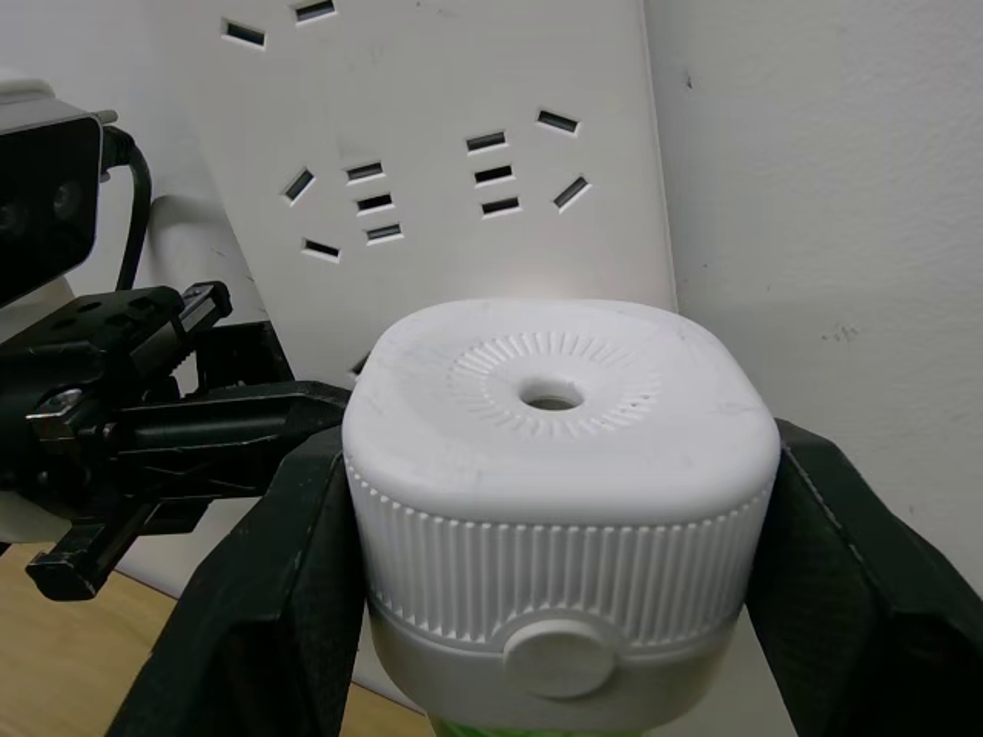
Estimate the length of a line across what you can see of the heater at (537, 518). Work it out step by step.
Actual size ≈ 4.9 cm
Edge pixels: (357, 518), (764, 518)
Size in the image = 764 - 357 = 407 px
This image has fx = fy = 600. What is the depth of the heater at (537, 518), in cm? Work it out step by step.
Distance = focal length · actual size / size in the image = 600 · 4.9 / 407 = 7.2 cm
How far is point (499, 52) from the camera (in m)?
0.10
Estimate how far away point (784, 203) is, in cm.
13.1
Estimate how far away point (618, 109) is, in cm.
10.5
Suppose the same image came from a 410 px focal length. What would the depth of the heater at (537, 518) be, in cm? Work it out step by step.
Distance = focal length · actual size / size in the image = 410 · 4.9 / 407 = 4.9 cm
